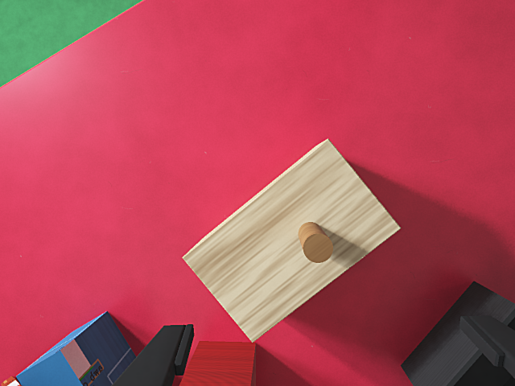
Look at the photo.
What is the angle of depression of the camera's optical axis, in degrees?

85°

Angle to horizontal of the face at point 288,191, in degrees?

0°

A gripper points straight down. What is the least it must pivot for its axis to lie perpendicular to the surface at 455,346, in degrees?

90°

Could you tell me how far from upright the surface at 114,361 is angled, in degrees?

0°

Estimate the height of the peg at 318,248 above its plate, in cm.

3 cm

